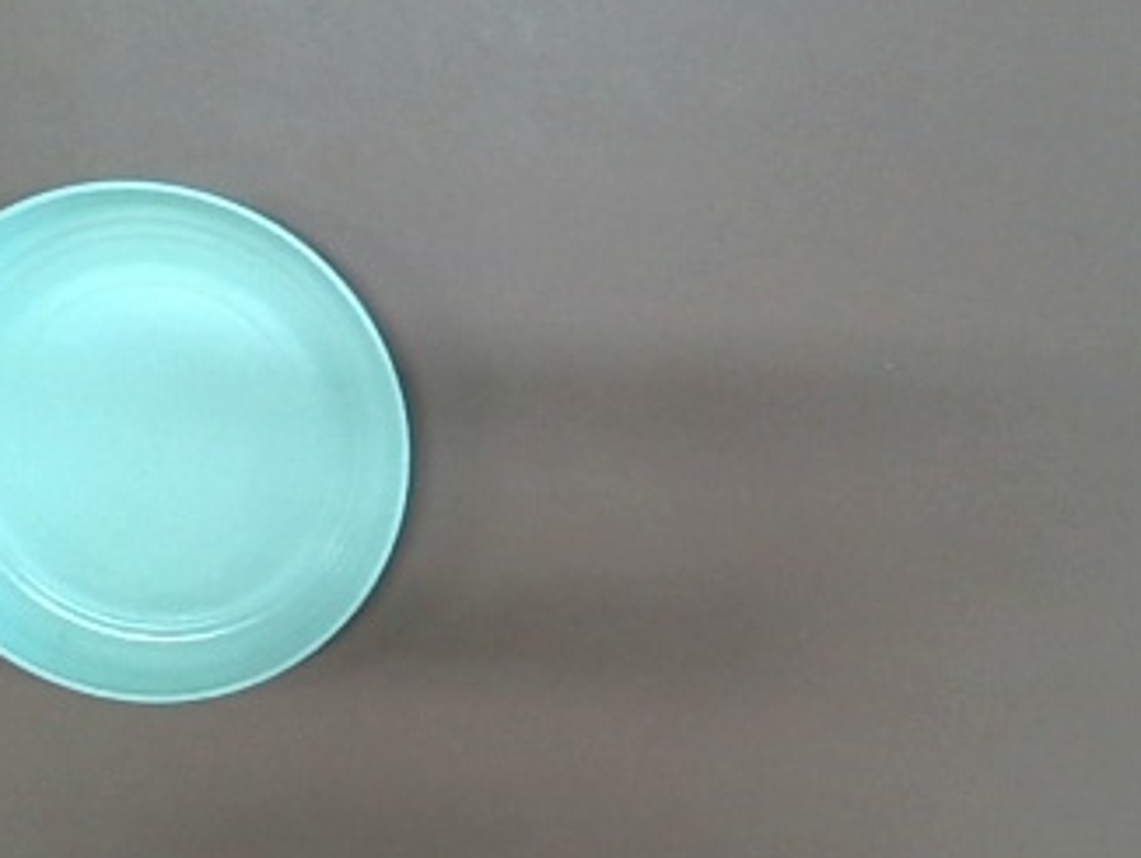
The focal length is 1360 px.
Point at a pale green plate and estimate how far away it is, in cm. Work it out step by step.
Pixel: (145, 443)
Opposite edges: (143, 183), (143, 702)
Size in pixels = 702 - 183 = 519 px
Physical size ~ 19.9 cm
Distance = focal length * physical size / size in pixels = 1360 * 19.9 / 519 = 52.1 cm
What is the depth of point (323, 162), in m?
0.506
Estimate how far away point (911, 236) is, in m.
0.515
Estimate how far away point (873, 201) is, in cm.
51.2
